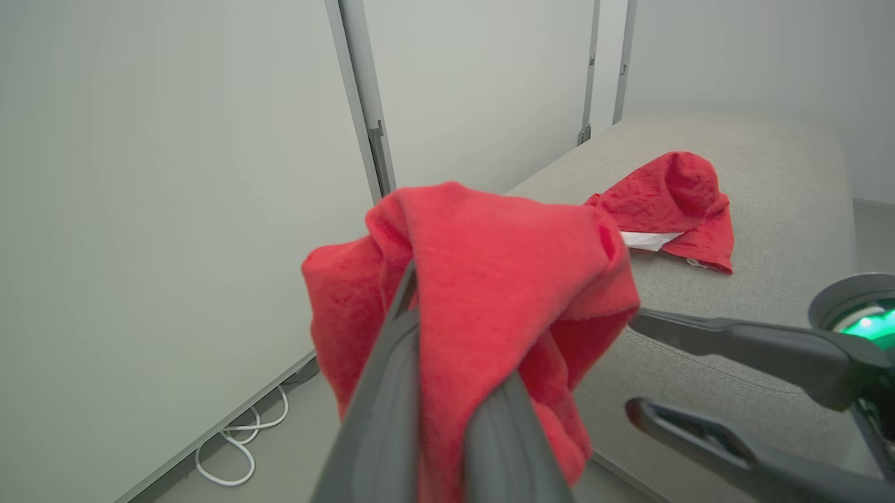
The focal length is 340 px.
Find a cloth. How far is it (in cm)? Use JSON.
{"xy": [666, 200], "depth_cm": 40.9}
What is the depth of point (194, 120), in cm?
47.1
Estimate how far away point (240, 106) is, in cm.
50.9
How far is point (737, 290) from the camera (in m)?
0.38
